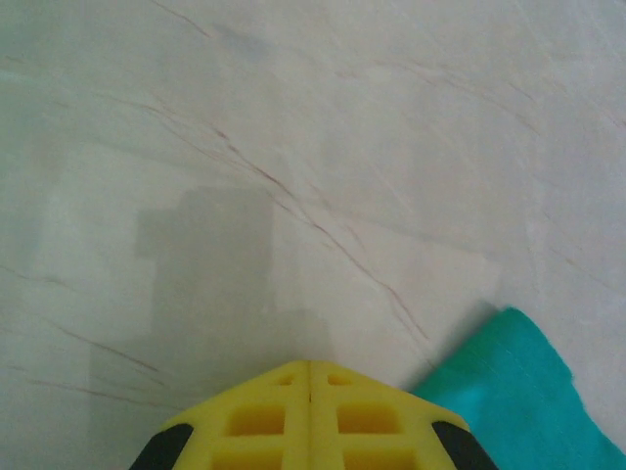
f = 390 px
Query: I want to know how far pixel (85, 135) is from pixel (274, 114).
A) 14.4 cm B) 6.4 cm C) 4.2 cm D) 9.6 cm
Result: C
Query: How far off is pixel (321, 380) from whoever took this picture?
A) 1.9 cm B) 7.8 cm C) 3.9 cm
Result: B
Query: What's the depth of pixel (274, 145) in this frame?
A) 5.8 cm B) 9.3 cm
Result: B
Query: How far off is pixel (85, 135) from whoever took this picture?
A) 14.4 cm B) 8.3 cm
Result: B
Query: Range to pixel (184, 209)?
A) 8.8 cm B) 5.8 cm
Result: A
